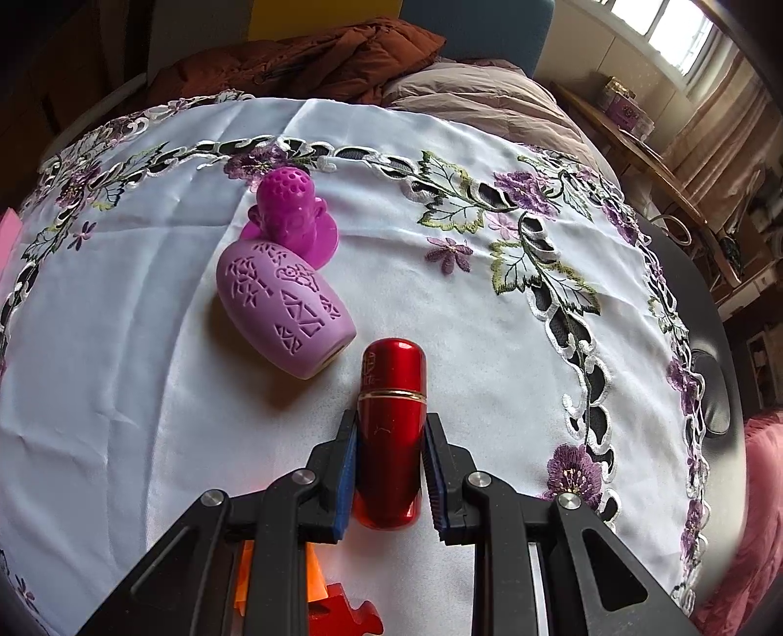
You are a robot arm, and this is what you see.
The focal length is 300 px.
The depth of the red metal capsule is ten centimetres.
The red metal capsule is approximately two centimetres in width.
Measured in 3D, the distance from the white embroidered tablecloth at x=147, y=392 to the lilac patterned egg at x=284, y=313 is eight centimetres.
